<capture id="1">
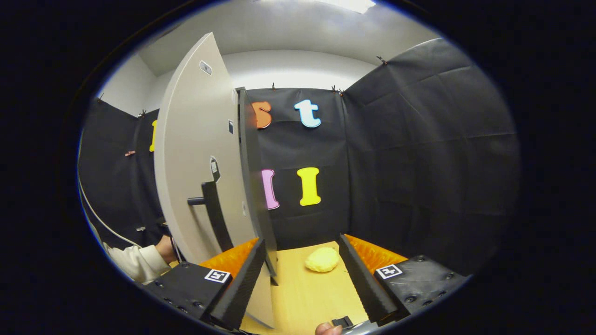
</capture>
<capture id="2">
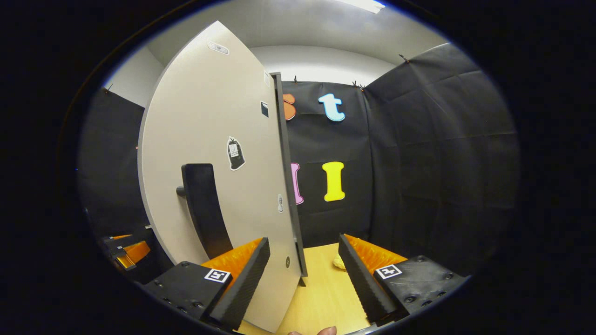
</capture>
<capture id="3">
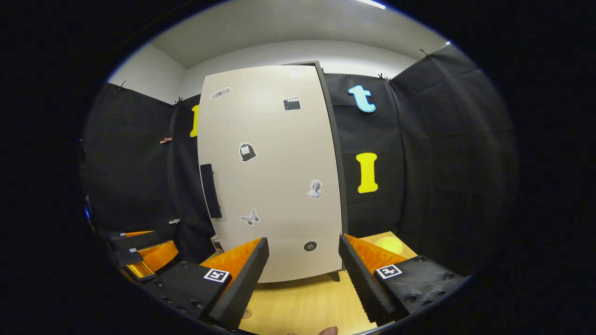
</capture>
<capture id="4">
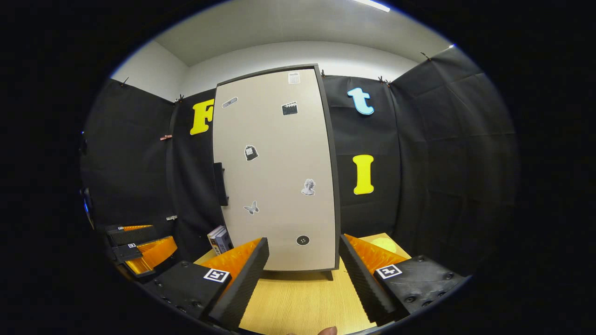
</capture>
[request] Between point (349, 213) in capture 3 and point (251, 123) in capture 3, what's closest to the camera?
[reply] point (251, 123) in capture 3
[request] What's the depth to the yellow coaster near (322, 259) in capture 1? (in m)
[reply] ~0.166 m
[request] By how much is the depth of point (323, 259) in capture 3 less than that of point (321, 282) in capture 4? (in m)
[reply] 0.026 m
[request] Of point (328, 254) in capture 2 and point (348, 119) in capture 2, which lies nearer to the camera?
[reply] point (328, 254) in capture 2
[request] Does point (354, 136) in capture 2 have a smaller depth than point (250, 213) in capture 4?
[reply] no
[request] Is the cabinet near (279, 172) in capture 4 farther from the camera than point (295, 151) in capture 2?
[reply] no
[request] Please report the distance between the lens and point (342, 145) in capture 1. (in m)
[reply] ~0.328 m
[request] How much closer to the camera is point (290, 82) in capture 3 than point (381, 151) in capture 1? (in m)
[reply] 0.133 m
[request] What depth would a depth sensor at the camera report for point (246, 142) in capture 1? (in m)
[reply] ~0.127 m
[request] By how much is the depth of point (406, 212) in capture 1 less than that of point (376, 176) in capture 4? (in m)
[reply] 0.095 m
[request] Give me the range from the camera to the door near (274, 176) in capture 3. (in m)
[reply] ~0.103 m
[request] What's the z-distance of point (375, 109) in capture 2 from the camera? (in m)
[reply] ~0.283 m
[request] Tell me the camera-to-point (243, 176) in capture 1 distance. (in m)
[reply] ~0.124 m
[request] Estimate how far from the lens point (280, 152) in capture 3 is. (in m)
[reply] ~0.103 m
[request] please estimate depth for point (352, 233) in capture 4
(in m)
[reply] ~0.288 m
